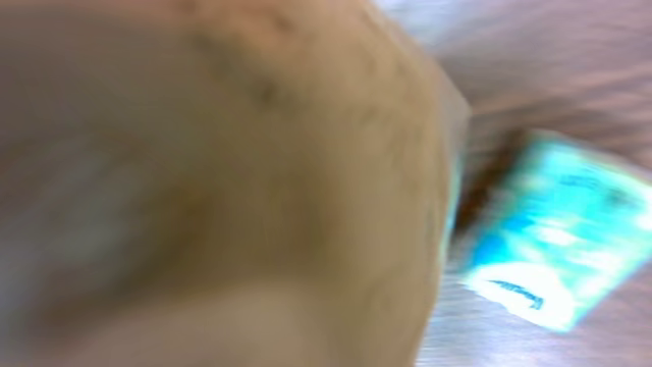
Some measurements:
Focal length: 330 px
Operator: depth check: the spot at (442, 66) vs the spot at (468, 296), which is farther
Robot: The spot at (468, 296), I'd say.
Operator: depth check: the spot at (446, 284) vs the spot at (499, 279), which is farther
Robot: The spot at (446, 284), I'd say.
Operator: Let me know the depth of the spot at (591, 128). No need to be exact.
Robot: I'd estimate 0.14 metres.
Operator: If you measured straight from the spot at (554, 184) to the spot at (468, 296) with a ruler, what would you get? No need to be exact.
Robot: Roughly 0.08 metres.
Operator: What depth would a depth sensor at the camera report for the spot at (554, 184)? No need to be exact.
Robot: 0.13 metres, roughly.
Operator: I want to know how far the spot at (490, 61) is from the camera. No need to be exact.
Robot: Its depth is about 0.14 metres.
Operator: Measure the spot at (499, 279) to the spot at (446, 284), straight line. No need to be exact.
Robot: Straight line: 0.04 metres.
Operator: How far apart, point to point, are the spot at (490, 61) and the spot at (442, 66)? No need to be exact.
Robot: I'd say 0.02 metres.
